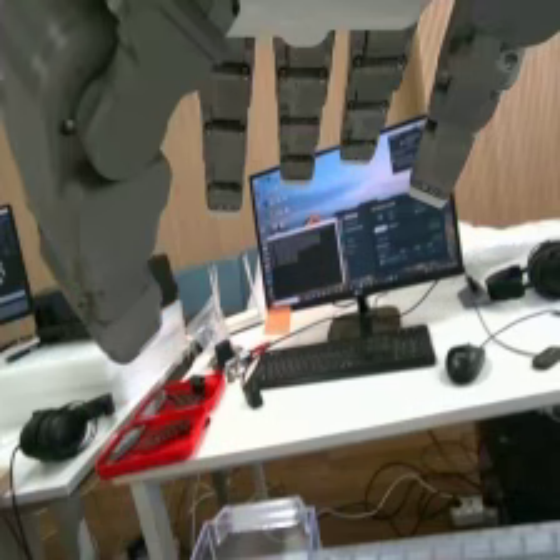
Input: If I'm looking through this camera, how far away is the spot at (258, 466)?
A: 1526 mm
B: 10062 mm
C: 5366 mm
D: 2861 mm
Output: A
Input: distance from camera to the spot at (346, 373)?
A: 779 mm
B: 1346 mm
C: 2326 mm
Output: A
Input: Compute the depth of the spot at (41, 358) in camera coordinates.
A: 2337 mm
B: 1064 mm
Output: B
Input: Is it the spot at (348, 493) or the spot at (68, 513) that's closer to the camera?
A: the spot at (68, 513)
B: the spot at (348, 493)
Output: A
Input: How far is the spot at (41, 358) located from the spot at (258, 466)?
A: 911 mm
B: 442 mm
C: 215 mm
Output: A
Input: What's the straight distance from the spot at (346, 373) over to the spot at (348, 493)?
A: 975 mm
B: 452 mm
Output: A
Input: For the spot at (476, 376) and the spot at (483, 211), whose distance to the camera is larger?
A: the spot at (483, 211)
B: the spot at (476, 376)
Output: A
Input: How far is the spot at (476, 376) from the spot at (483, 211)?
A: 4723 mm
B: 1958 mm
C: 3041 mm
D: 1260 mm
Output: B
